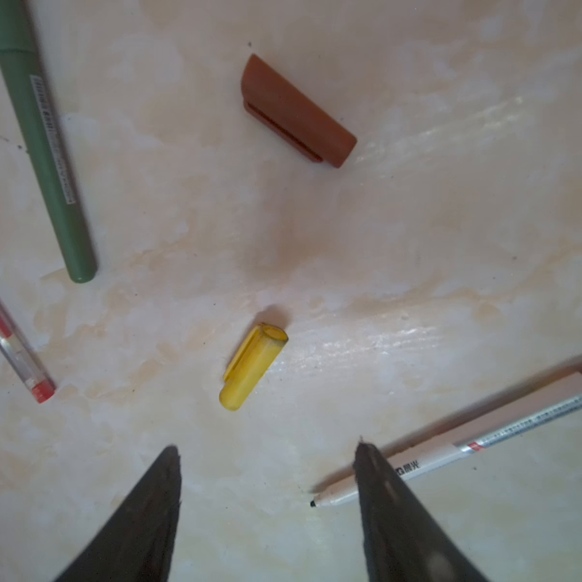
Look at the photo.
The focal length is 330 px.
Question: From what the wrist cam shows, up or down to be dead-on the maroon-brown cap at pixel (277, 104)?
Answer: up

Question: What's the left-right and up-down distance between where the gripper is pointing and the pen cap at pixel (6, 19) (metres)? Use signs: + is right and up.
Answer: -0.092, 0.114

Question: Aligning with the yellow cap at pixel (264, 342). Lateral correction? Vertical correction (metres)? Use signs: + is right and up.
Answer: -0.001, 0.007

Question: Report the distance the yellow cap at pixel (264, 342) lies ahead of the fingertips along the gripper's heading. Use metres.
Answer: 0.047

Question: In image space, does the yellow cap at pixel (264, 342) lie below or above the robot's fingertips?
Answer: above

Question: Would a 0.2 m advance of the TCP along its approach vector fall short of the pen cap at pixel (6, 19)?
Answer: no

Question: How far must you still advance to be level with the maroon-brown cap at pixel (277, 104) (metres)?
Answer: 0.059

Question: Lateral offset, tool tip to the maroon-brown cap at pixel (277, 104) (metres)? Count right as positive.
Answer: 0.003

